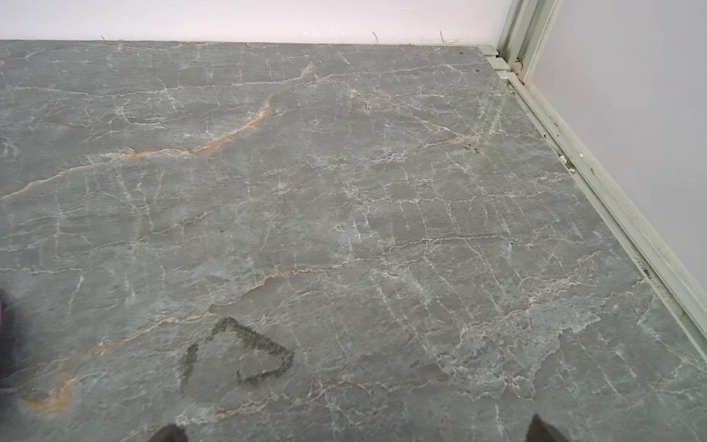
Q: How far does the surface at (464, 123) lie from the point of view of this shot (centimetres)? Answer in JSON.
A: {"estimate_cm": 32.0}
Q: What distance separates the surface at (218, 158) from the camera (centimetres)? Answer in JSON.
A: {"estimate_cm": 26.7}
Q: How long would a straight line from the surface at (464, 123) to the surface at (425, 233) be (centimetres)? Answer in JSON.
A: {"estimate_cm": 12.2}
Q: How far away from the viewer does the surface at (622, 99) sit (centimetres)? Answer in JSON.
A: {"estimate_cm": 32.9}
